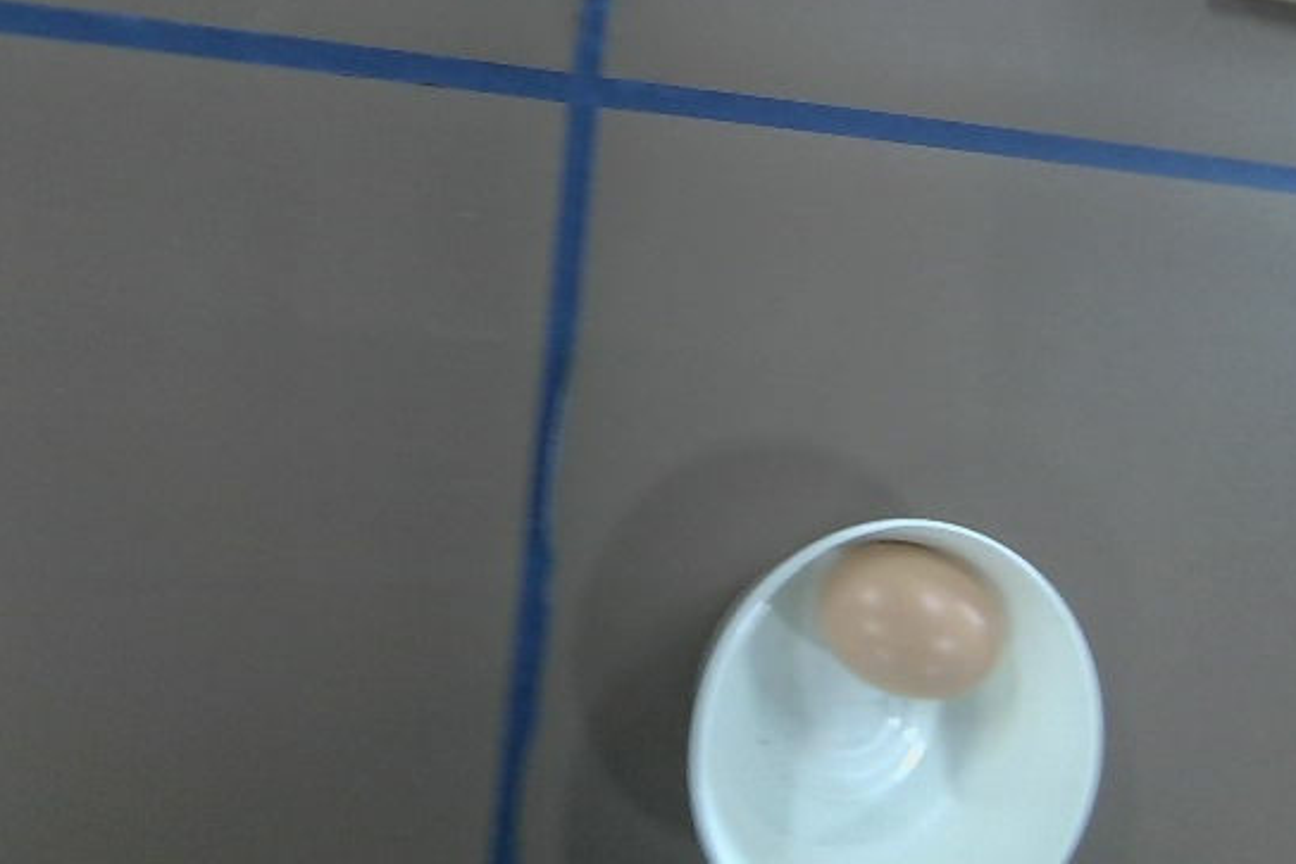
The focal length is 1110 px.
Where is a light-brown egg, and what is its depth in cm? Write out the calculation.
Pixel: (911, 615)
Endpoints: (822, 584), (997, 654)
Span in pixels = sqrt((997 - 822)^2 + (654 - 584)^2) = 188 px
Actual span: about 5.4 cm
Distance = focal length * actual span / span in pixels = 1110 * 5.4 / 188 = 31.9 cm
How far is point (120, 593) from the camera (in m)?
0.307
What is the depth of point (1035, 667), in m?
0.335
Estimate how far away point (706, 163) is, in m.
0.362
